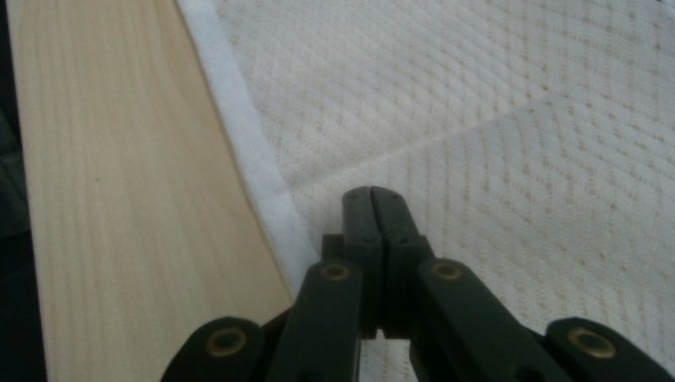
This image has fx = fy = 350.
The estimated depth of pixel (37, 159) from the camera is 118 mm.
Between pixel (158, 320) and pixel (253, 38), the one that lies farther from the camera is pixel (253, 38).
Of pixel (379, 128) and pixel (435, 263), the one with the larger depth is pixel (379, 128).
The range from the camera to pixel (88, 202) is 117 mm.
Measured from the camera, pixel (233, 198) is 121 mm away.
The vector from pixel (435, 263) to pixel (88, 202) has a length of 115 mm.
In the real scene, pixel (233, 198) and pixel (158, 320) are separated by 46 mm, point to point.
